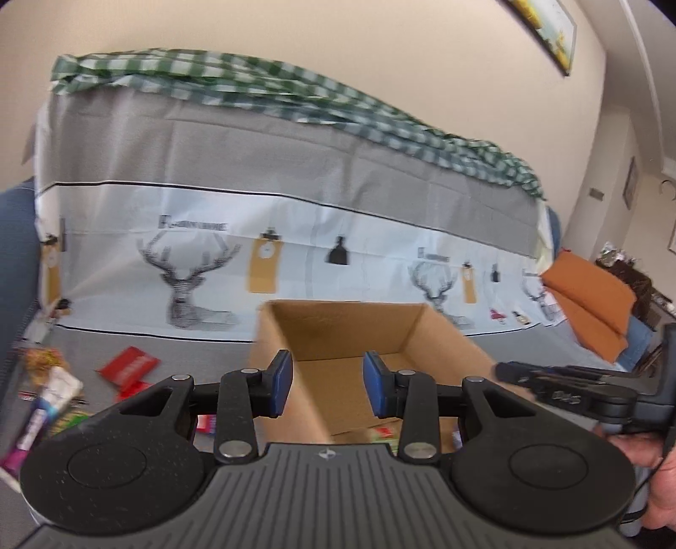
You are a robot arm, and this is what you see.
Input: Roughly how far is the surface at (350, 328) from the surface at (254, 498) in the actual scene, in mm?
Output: 411 millimetres
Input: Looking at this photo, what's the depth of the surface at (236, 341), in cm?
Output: 48.1 centimetres
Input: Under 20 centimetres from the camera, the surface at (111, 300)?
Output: No
